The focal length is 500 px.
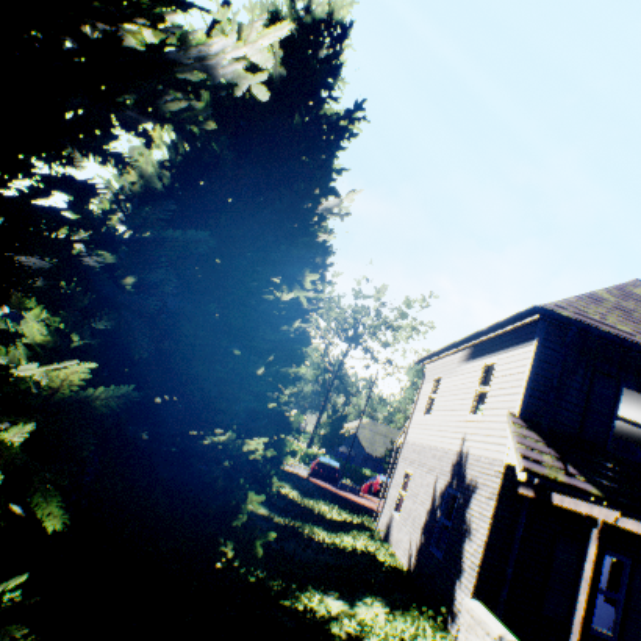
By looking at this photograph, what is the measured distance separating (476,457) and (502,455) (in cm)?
151

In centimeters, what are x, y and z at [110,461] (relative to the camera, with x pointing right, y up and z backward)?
(-250, -168, -637)

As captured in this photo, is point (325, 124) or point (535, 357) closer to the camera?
point (325, 124)

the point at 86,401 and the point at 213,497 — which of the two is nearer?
the point at 86,401

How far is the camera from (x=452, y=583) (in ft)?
36.0

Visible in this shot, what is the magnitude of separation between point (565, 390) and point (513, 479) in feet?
7.46

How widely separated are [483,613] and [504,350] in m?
6.01

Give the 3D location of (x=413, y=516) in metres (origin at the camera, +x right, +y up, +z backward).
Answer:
(2.88, -5.92, -15.39)

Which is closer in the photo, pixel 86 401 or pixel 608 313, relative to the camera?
pixel 86 401

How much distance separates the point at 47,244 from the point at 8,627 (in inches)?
42.2

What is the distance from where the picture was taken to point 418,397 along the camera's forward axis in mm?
20140

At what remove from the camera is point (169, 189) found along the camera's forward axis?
5.97 meters

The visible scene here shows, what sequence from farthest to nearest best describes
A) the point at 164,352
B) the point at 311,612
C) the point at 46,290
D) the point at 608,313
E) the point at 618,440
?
the point at 618,440, the point at 608,313, the point at 311,612, the point at 164,352, the point at 46,290

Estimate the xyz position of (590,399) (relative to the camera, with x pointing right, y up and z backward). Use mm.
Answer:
(5986, -1733, -10739)

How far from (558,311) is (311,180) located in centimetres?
735

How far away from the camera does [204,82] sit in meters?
2.25

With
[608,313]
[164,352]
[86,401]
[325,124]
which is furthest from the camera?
[608,313]

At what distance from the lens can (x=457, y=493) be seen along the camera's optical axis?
1248 centimetres

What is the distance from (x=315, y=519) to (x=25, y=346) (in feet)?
47.8

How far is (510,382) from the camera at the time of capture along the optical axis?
11618 millimetres

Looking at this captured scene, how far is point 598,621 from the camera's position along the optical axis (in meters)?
15.6

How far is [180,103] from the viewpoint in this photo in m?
2.32

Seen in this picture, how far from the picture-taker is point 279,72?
6.55 metres
